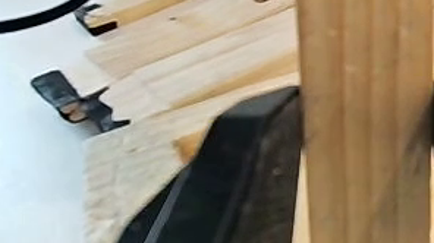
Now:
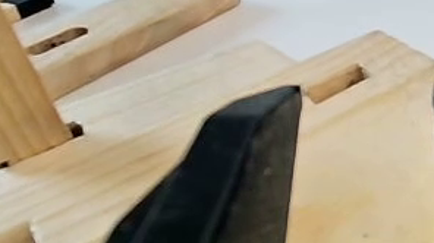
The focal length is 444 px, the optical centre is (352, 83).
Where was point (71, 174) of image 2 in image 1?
hidden
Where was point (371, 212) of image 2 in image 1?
out of view
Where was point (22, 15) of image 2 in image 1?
out of view
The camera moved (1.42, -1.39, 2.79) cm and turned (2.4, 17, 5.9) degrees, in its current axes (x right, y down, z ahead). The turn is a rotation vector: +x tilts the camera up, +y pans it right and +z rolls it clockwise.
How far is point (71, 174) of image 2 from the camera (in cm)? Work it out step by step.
In image 1: hidden, so can't triangulate
Estimated depth ≈ 15.1 cm
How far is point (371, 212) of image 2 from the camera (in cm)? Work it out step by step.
In image 1: out of view, so can't triangulate
Estimated depth ≈ 14.5 cm
